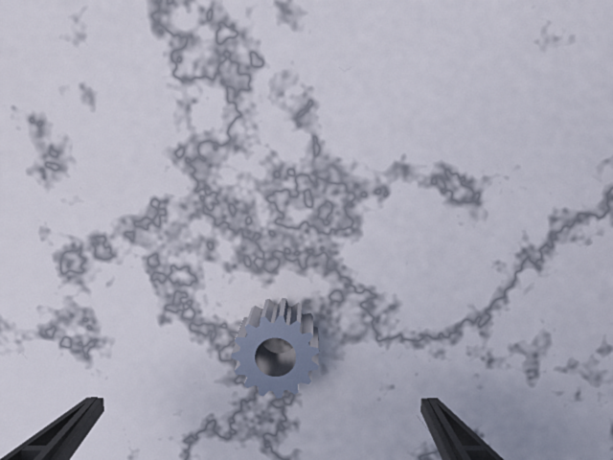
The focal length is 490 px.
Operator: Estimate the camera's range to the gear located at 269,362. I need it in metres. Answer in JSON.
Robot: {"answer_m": 0.185}
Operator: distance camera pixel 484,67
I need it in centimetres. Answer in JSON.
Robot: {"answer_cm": 17.5}
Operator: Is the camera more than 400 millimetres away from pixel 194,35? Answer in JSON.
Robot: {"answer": false}
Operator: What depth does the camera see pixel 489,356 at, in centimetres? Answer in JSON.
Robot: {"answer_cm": 19.4}
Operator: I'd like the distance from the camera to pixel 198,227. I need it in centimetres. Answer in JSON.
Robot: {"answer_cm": 18.6}
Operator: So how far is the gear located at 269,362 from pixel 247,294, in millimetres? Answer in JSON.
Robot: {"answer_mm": 27}
